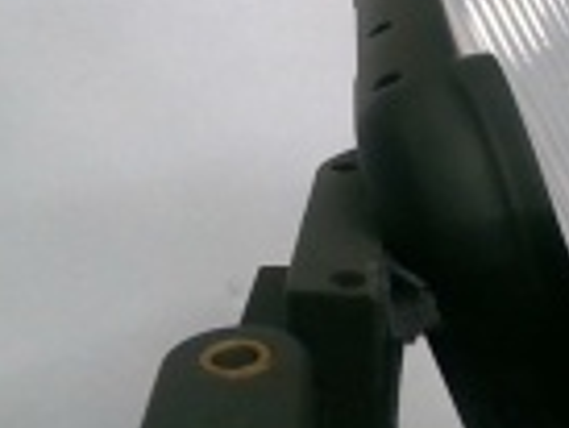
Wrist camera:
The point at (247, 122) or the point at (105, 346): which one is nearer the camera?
point at (105, 346)
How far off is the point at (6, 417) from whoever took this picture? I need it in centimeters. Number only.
19.9
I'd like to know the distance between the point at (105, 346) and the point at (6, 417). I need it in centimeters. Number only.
2.8
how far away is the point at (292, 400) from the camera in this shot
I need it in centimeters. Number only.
6.8
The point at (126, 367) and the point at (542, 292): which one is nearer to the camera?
point at (542, 292)
